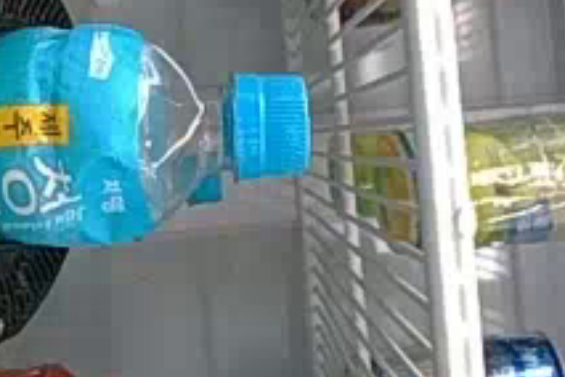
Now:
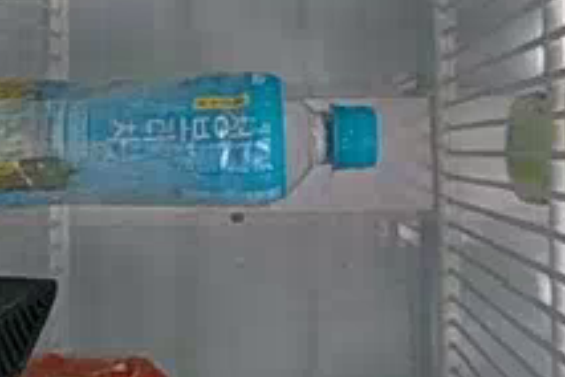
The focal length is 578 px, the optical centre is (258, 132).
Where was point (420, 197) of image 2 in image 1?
[285, 209]
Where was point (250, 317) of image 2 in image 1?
[154, 321]
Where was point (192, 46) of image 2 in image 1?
hidden
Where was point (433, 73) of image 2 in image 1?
hidden
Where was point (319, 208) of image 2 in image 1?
[204, 225]
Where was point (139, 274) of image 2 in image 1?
[55, 294]
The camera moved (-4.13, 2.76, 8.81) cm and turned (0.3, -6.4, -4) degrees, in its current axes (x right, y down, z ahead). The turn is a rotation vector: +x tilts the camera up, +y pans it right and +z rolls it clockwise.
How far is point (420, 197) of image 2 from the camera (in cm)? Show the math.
Same point in image 1: (285, 209)
Lens distortion: small
Without the rotation = (285, 209) rotated by (-0.3, 6.4, 4) degrees = (345, 217)
Disparity in x = 345 - 420 = -75 px
Pixels from centre = 345 - 258 = 87 px
Depth = (focal length · move right - pixels from centre · move ahead) / disparity = (578 · (-4.13) - 87 · 8.81) / (-75) = (-2387.14 - 766.47) / (-75) = -3153.61 / (-75) = 42.0 cm
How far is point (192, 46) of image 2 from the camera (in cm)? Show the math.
Same point in image 1: hidden, so can't triangulate
Depth ≈ 43.8 cm
